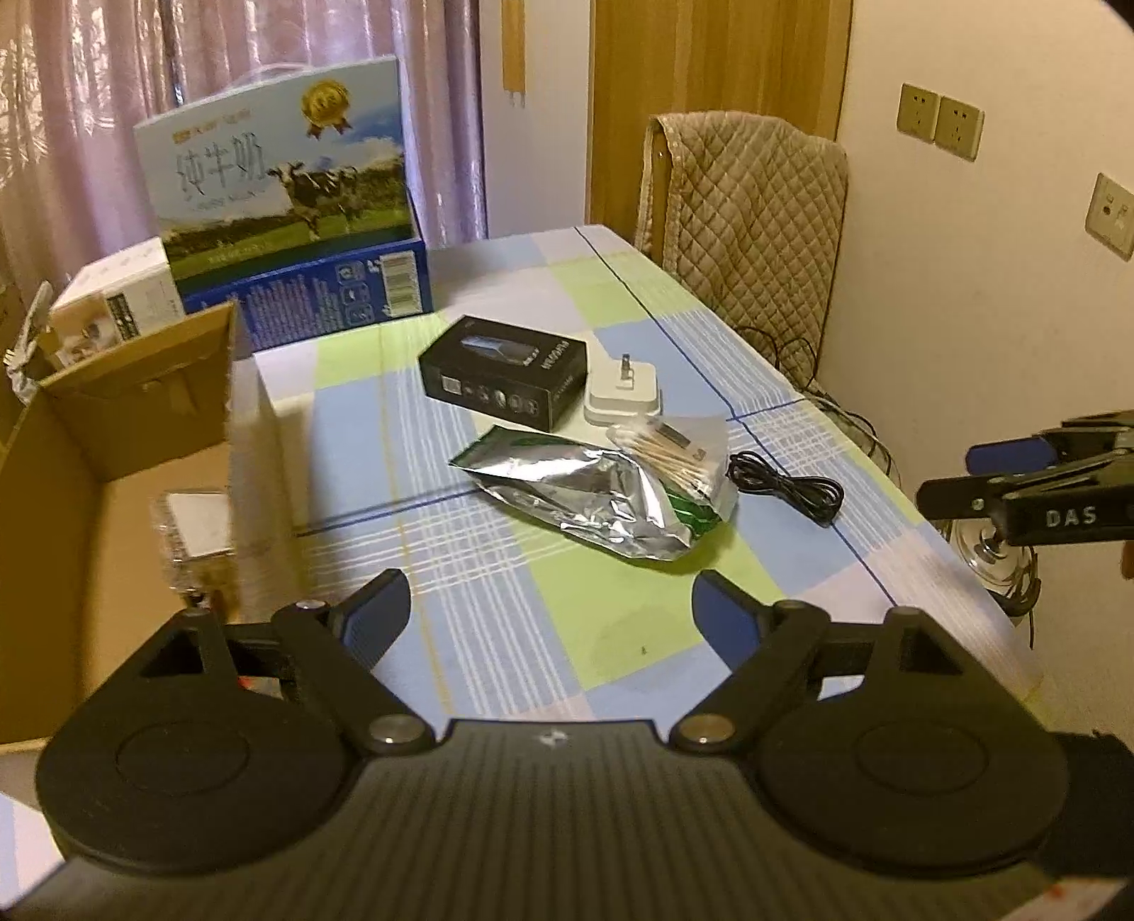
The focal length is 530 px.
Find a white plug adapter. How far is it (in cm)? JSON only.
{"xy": [624, 397], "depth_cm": 42.4}
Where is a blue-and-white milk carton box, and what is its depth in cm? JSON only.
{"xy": [284, 199], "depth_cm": 43.0}
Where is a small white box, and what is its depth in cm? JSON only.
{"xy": [118, 298], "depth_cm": 41.4}
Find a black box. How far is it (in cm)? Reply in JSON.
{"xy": [505, 369], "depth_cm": 42.2}
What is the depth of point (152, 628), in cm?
28.0
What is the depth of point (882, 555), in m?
0.34
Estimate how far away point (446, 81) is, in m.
1.15
